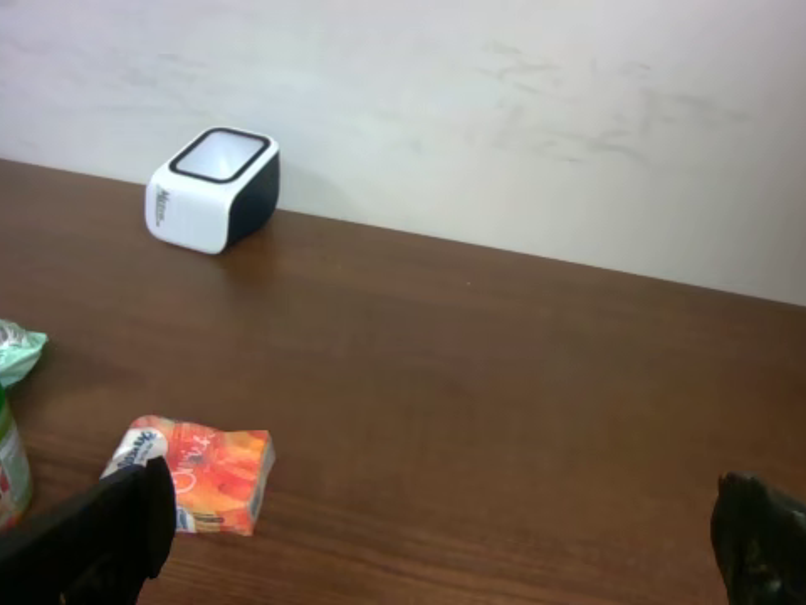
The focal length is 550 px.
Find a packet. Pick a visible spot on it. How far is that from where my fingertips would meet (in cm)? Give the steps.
Where the fingertips would meet: at (428, 500), depth: about 9.5 cm
Packet: at (220, 461), depth: about 27.6 cm
Ahead = object depth - fingertip depth = 27.6 - 9.5 = 18.1 cm
Right of the fingertips: about -10.6 cm
Down from the fingertips: about 4.7 cm
Straight-line distance = sqrt(ahead^2 + right^2 + down^2) = sqrt(18.1^2 + (-10.6)^2 + 4.7^2) = 21.5 cm
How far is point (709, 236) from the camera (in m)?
0.594
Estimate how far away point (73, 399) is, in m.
0.334
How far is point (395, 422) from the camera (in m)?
0.357
